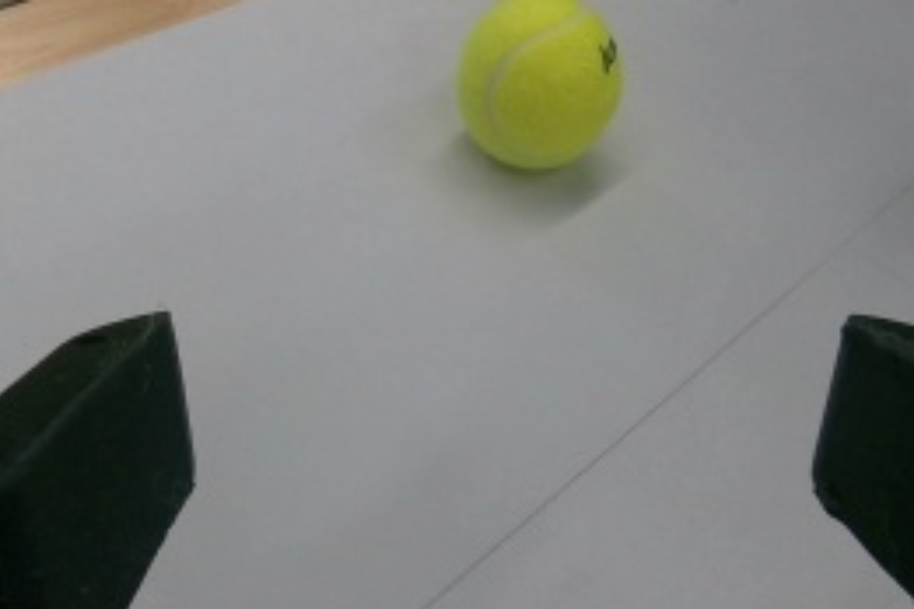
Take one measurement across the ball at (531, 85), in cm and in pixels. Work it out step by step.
Actual span ≈ 6.4 cm
Edges: (457, 85), (621, 85)
Span in the image = 621 - 457 = 164 px
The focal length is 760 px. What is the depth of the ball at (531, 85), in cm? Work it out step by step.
Depth = focal length * actual span / span in the image = 760 * 6.4 / 164 = 29.7 cm
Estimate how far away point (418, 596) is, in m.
0.216
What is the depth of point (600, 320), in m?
0.283
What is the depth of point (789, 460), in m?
0.255
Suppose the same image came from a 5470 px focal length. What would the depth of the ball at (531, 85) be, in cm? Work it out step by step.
Depth = focal length * actual span / span in the image = 5470 * 6.4 / 164 = 213.5 cm
